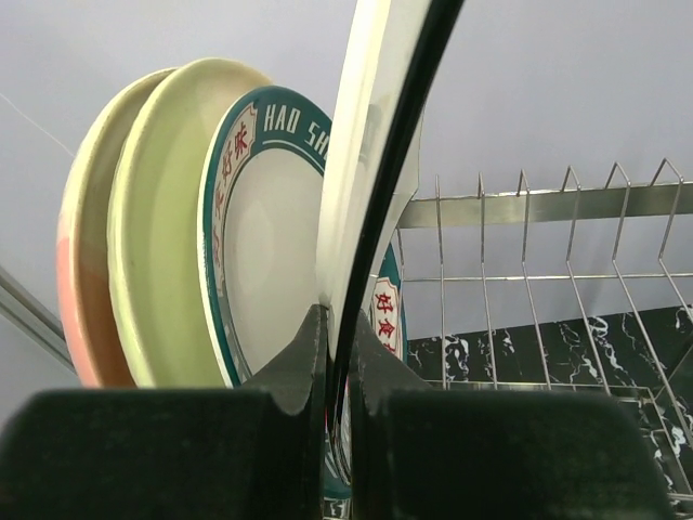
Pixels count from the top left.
Estimate, in the real 3D scene, the distance from pixel (139, 258) to pixel (460, 244). (in mm) Digits only.
453
Pixel (139, 258) and pixel (298, 46): how much farther off is the second one? (in mm) Digits only.
230
what's the real distance pixel (283, 295) to pixel (310, 88)
(in mm) Digits only.
256
Pixel (560, 109) from pixel (298, 46), distance? (in mm) Digits only.
258
Depth comparison between pixel (283, 295) and pixel (560, 109): which is farther?
pixel (560, 109)
Need depth of pixel (460, 244) from the camera. (in mm) Digits only.
534
I'm trying to figure out how much farther back pixel (428, 330) is than pixel (310, 88). Any idea? (in mm) Digits only.
272
